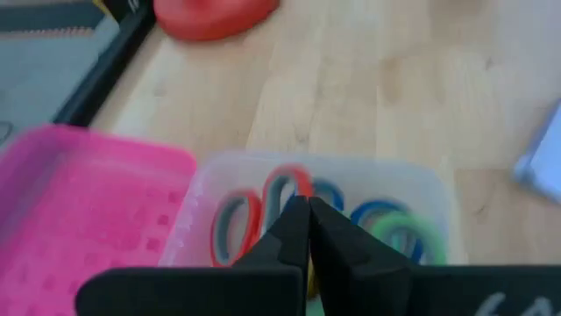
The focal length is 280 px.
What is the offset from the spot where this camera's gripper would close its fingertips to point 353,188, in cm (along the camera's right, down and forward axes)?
(3.0, -0.3, 5.2)

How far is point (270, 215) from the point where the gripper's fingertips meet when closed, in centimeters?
3.4

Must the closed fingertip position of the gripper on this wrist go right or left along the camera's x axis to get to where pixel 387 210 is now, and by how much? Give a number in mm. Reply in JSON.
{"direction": "right", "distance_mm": 44}

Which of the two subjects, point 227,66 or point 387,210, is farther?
point 227,66

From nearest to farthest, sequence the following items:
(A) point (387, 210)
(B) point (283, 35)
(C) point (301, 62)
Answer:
(A) point (387, 210) → (C) point (301, 62) → (B) point (283, 35)

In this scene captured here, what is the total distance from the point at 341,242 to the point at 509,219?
138 millimetres

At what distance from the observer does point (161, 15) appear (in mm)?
297

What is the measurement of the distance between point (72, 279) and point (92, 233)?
2.9cm

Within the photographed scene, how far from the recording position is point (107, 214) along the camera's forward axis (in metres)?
0.191

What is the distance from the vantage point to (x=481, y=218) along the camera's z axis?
15.6 centimetres

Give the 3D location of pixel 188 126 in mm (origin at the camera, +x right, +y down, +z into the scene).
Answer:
(-79, -28, 236)

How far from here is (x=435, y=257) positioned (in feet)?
0.370

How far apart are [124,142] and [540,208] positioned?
9.96 inches

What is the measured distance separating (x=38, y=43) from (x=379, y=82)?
2929mm

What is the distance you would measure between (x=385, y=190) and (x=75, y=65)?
2421 millimetres

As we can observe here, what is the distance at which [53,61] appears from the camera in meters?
2.018

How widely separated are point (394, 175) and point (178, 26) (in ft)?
0.848

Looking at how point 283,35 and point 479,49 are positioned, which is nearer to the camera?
point 479,49

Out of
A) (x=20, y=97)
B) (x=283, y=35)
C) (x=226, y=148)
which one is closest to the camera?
(x=226, y=148)

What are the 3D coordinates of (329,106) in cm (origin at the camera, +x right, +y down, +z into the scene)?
(3.6, -4.2, 22.0)

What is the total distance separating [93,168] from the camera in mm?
207

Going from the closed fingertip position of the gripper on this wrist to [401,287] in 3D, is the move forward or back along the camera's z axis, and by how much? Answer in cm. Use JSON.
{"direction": "back", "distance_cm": 7.0}

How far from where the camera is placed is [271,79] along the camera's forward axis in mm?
249

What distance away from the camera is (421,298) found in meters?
0.037

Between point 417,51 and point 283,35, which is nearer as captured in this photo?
point 417,51

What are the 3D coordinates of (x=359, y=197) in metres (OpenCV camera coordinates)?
(0.044, 0.021, 0.162)

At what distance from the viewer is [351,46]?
25.1 cm
